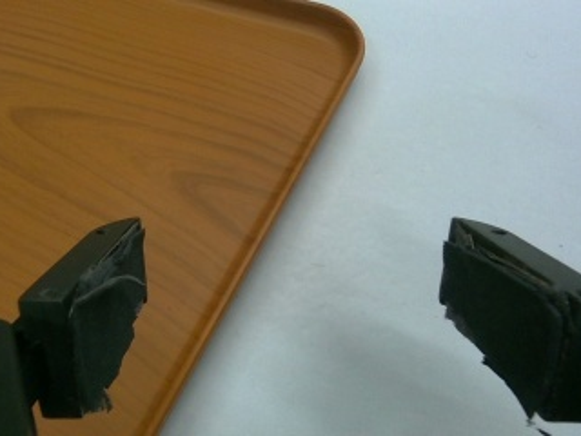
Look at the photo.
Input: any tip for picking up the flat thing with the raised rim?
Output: Grip it by the raised rim and keep it level as you lift.
Input: From the camera's point of view, how much farther is pixel (218, 151) than pixel (138, 413), in inches? A rough figure will do.
Output: about 2in
Input: How far off is the tray located at (57, 117) from whoever took this picture, in inches? A rough figure will do.
Output: about 7in
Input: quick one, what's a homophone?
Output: It's a word that sounds the same as another but has a different meaning, like "pair" and "pear".
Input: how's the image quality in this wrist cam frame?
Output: Slightly soft and grainy
Input: What distance separates pixel (347, 255) from the camera, in inches? A rough figure will do.
Output: about 6in
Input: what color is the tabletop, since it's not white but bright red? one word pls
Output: White
Input: What is the true 3D distance from pixel (476, 336) to the tray located at (57, 117), in inches? A rough figure will do.
Output: about 8in
